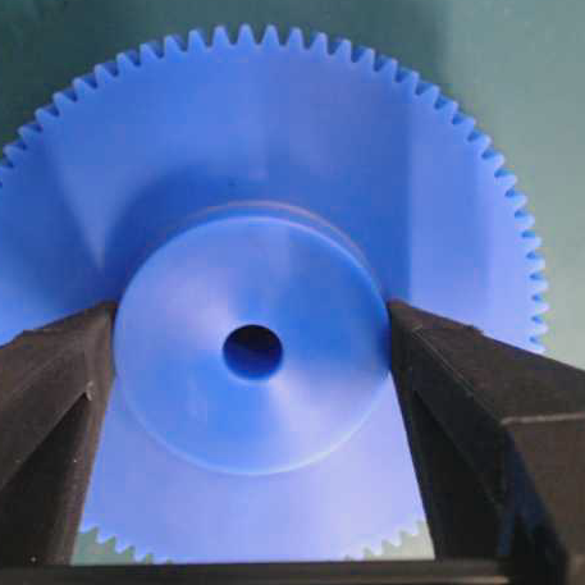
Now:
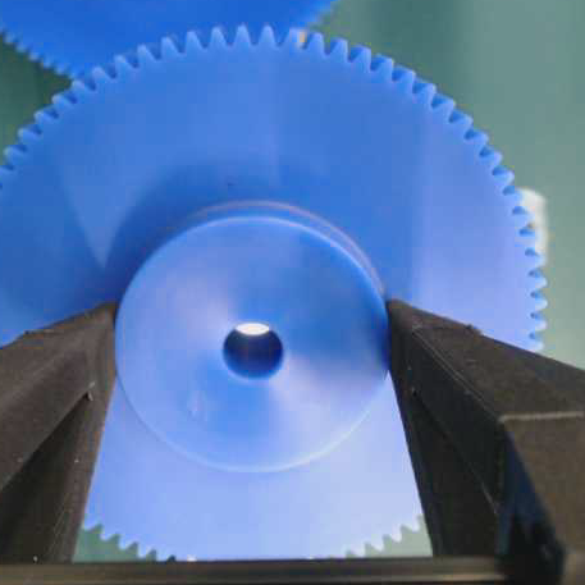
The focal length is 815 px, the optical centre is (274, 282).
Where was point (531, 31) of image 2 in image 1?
out of view
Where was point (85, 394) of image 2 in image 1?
on the gripper
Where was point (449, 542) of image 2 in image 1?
on the gripper
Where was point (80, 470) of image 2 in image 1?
on the gripper
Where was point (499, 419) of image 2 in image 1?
on the gripper
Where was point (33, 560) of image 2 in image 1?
on the gripper
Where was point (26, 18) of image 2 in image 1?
out of view
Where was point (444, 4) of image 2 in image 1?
out of view
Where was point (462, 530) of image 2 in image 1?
on the gripper
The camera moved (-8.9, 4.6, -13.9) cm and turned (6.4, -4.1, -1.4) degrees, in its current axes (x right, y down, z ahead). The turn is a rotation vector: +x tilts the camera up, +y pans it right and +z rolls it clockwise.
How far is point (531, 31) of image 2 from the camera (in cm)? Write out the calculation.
In image 1: out of view, so can't triangulate
Depth ~ 30.8 cm
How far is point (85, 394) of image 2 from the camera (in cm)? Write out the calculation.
In image 1: it moves with the camera, so can't triangulate
Depth ~ 14.2 cm
